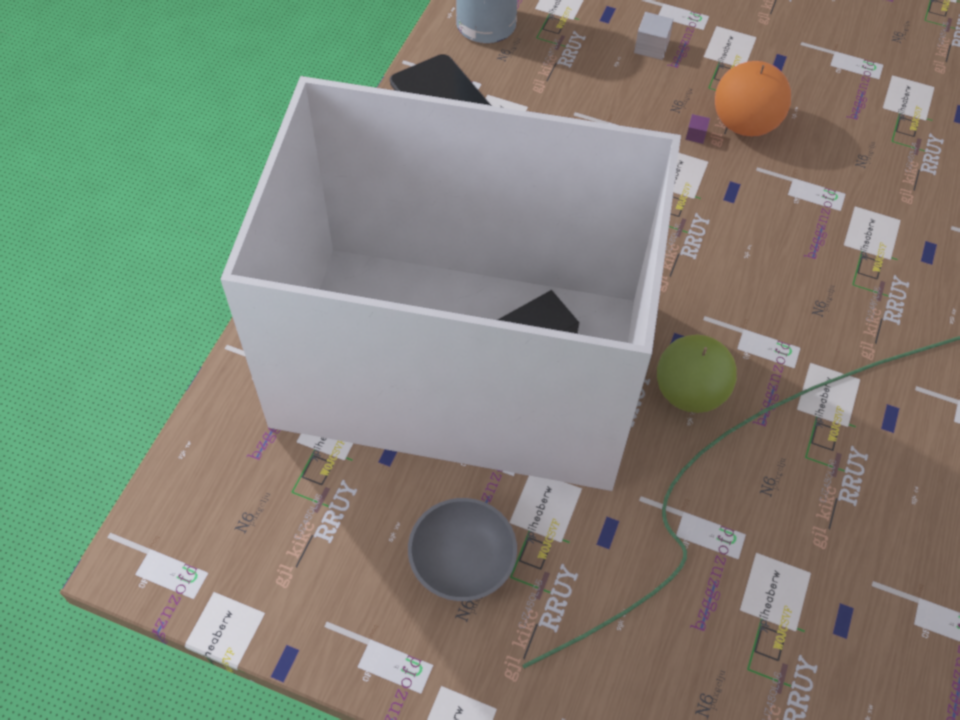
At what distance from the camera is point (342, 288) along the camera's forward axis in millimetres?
1016

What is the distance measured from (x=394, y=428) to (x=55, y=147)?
1.399 meters

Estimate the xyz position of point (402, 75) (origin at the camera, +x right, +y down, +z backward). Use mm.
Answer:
(-82, -301, -1153)

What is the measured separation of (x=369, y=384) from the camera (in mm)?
841

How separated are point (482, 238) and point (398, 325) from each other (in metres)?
0.242

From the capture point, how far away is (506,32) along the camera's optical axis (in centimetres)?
118.3

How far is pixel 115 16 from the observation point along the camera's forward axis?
219.6cm

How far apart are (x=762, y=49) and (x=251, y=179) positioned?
1.070 meters

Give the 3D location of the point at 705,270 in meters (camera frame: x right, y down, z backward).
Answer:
(0.215, -0.085, -1.037)

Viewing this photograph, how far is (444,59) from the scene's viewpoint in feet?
3.827

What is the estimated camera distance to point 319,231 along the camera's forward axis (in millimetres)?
977

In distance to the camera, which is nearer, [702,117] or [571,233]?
[571,233]

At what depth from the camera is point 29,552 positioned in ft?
5.263

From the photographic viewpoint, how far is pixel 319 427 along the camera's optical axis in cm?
92.3

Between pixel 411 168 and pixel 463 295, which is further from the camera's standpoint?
pixel 463 295

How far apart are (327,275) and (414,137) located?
0.195 meters

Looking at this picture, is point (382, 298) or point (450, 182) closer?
point (450, 182)

